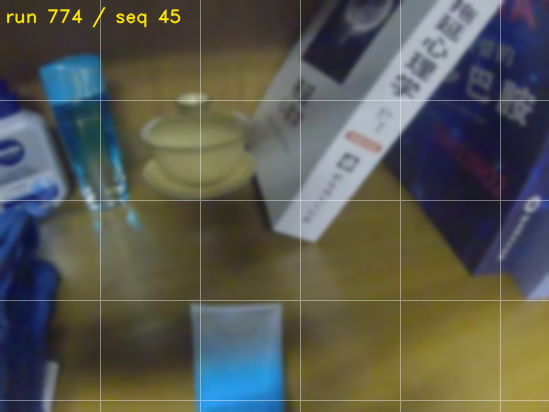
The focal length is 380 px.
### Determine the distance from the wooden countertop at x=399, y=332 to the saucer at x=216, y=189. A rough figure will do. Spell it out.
Seventeen centimetres.

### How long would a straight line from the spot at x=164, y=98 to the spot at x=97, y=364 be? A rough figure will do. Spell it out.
Twenty-six centimetres.

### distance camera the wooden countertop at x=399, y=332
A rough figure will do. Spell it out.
Nineteen centimetres.

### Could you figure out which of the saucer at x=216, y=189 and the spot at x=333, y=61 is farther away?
The saucer at x=216, y=189.

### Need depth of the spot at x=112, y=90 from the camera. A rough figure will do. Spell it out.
Thirty centimetres.

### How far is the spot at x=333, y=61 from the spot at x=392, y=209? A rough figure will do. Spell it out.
Fourteen centimetres.

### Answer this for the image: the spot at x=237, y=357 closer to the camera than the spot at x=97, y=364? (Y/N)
Y.

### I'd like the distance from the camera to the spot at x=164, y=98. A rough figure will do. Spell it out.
Thirty-two centimetres.

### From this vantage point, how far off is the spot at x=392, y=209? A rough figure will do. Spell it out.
Twenty-nine centimetres.

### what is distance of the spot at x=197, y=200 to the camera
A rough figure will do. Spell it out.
Twenty-nine centimetres.

